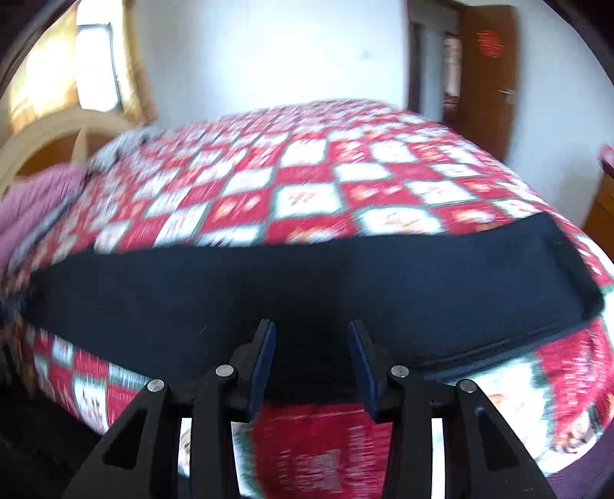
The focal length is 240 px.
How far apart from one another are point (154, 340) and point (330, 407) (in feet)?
0.48

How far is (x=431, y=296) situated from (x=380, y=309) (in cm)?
3.6

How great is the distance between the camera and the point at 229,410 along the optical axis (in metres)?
0.06

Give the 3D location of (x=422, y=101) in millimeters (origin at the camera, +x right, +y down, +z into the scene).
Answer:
(1806, -2586, 2760)

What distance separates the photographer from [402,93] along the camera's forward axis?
170.1 cm

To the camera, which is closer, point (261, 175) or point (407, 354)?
point (407, 354)

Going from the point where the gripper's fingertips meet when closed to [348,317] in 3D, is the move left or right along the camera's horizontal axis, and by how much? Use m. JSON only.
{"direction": "right", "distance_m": 0.023}

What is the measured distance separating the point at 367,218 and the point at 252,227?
0.396ft

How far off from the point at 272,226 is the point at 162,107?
2.49 metres

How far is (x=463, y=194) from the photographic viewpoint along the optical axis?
25.3 centimetres

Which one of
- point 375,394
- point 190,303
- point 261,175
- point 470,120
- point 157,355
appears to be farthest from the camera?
point 470,120

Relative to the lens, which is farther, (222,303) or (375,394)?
(222,303)

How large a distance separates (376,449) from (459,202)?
26.9 cm

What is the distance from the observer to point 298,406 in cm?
11.8

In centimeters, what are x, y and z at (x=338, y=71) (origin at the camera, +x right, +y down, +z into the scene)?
(26.8, -174.4, 158.3)

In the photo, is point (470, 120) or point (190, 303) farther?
point (470, 120)

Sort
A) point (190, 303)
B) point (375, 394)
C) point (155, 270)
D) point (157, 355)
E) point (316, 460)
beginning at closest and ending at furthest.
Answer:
point (375, 394)
point (316, 460)
point (157, 355)
point (190, 303)
point (155, 270)

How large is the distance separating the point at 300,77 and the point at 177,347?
2.28 m

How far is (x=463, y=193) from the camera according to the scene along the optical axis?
255mm

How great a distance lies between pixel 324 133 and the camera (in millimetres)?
529

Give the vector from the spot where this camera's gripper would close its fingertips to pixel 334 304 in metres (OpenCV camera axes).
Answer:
(0.015, -0.012, 0.017)

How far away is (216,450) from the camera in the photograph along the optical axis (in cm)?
4.2

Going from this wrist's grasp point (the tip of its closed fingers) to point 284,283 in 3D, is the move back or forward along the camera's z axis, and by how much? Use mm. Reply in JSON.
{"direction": "forward", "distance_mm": 39}

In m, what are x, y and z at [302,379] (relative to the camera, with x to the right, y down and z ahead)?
(-0.004, 0.067, 0.126)

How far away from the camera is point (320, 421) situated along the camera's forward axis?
0.362 ft

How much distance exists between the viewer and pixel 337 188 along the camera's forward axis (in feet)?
0.97

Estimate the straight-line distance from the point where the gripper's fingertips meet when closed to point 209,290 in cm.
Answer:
9.5
